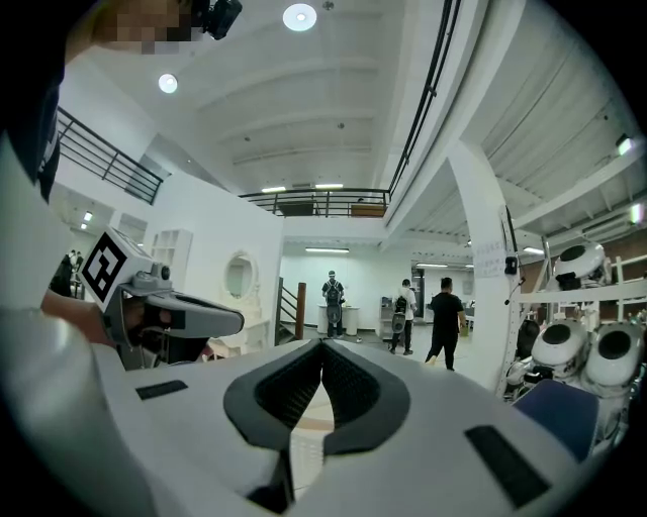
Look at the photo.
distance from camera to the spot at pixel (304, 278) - 15 feet.
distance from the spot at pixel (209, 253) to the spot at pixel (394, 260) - 15 feet.
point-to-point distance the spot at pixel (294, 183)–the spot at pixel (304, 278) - 14 feet.
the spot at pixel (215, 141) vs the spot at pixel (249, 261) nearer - The spot at pixel (249, 261).
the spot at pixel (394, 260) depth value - 14 feet.
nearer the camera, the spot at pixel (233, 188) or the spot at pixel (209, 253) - The spot at pixel (209, 253).
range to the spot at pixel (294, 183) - 20 feet.
